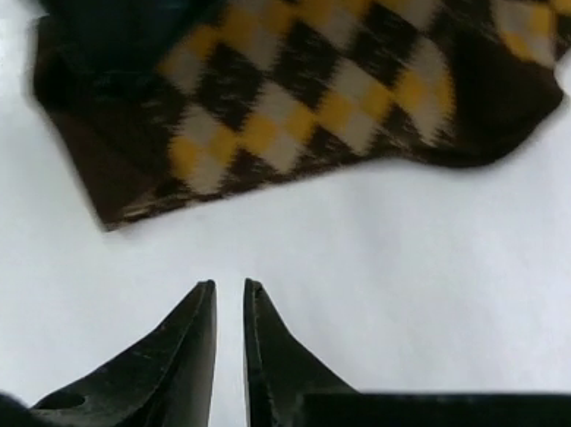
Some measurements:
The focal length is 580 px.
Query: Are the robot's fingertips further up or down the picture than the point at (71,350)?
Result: Up.
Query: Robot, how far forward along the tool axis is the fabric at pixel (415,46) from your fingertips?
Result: Approximately 116mm.
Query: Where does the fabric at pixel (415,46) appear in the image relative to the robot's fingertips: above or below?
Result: Above.
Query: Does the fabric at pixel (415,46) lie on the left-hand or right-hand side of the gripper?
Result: Right.
